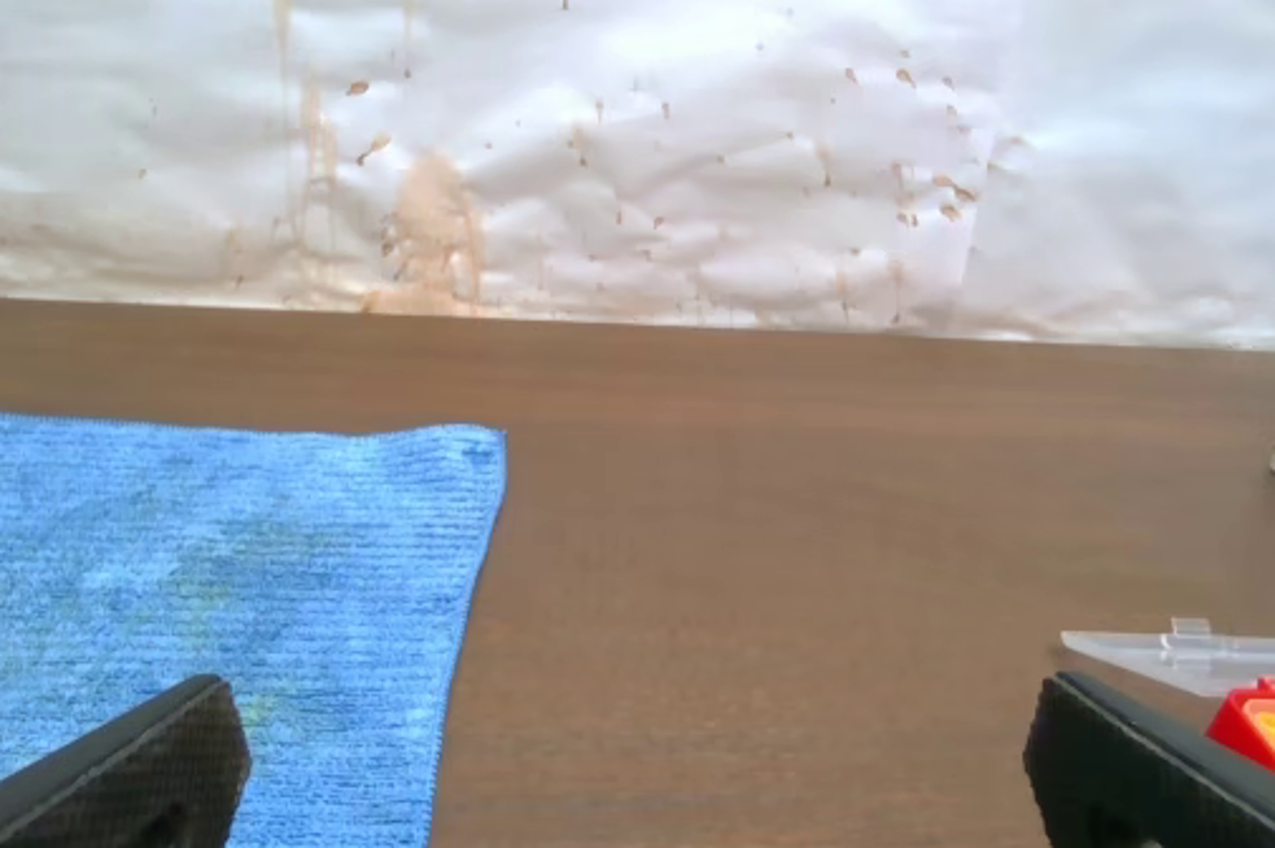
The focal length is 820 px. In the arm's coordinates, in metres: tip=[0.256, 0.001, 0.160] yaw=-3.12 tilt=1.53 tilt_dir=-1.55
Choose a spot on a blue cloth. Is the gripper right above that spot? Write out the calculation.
Blue cloth: at (97, 559)
Going straight down, the gripper lands: below the image
Offset right in the image: about -0.234 m
Offset up in the image: about 0.201 m
Image right, in the arm's axes = (cos(yaw), sin(yaw)) = (cos(-3.12), sin(-3.12)) = (-1.000, -0.022)
Image up, in the arm's axes = (-sin(yaw), cos(yaw)) = (0.022, -1.000)
Move = offset right * image right + offset up * image up = -0.234 * (-1.000, -0.022) + 0.201 * (0.022, -1.000) = (0.238, -0.196) m
Target = tip + move = (0.256, 0.001) + (0.238, -0.196) = (0.494, -0.195) m
Length of the move = sqrt(0.238^2 + (-0.196)^2) = 0.308 m
Lined up (within 0.02 m)? 0.308 >= 0.02, so no
